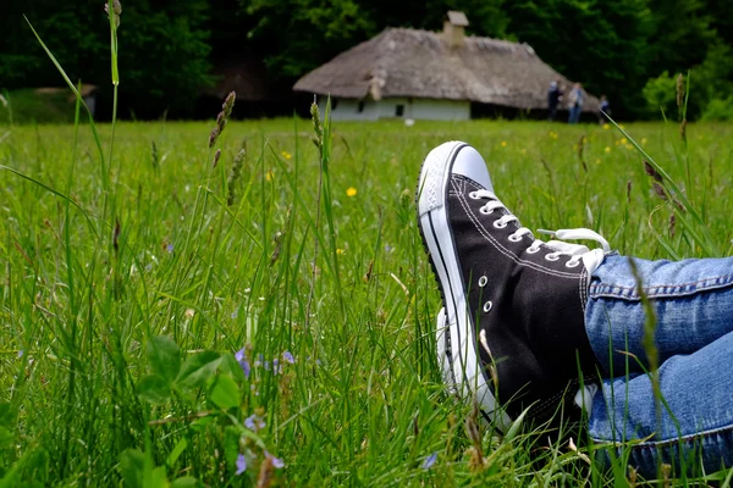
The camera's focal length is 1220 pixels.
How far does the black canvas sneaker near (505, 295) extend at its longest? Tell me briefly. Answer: Roughly 242 millimeters at its longest.
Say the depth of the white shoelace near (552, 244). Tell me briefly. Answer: 1071 millimeters.
